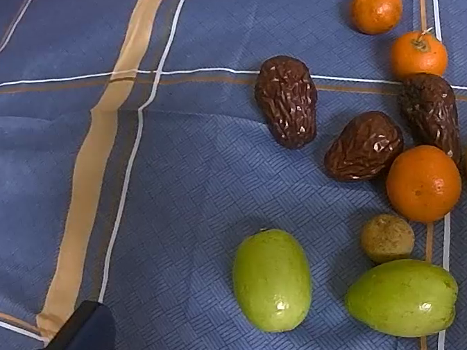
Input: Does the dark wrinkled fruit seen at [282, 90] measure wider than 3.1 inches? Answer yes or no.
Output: no
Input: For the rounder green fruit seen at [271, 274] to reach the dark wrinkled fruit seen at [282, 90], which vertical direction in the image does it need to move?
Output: up
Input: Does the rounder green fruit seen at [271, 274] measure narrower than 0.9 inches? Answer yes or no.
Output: no
